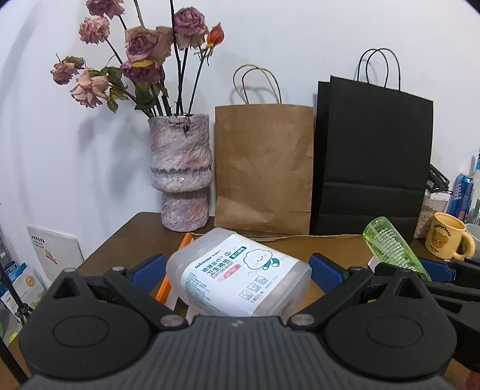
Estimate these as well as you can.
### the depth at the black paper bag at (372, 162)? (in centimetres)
about 37.2 cm

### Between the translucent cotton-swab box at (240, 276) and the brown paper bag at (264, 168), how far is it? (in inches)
about 13.5 in

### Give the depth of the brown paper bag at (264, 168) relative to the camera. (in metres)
about 0.449 m

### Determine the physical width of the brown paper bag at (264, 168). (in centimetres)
about 20.7 cm

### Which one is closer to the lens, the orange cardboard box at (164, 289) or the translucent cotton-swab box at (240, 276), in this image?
the translucent cotton-swab box

